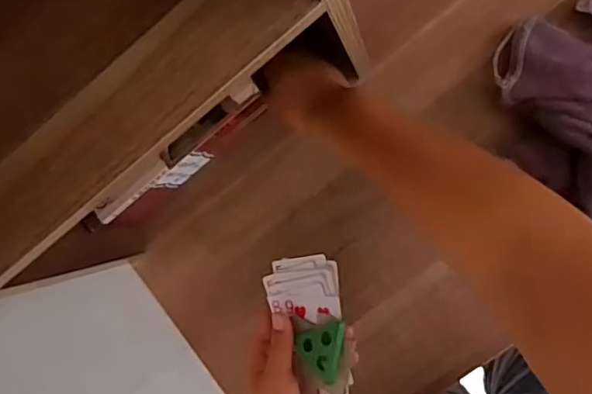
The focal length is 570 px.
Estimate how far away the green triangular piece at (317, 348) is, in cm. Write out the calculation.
Opposite edges: (329, 319), (329, 386)
Physical size: about 5.4 cm
Size in pixels = 386 - 319 = 67 px
Depth = focal length * physical size / size in pixels = 570 * 5.4 / 67 = 45.9 cm
